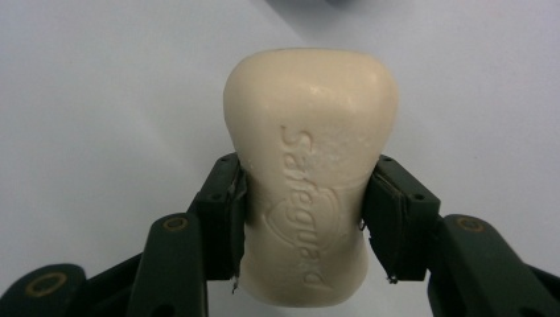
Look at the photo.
Q: Find the depth of pixel column 201, row 218. Answer in m. Round it.
A: 0.07 m
Q: Work out whether pixel column 52, row 85 or the soap near column 308, row 164 is the more distant one.
A: pixel column 52, row 85
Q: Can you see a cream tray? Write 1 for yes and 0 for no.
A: 0
Q: What distance separates pixel column 305, row 152 from pixel column 214, row 149 in m? Round it.
A: 0.11 m
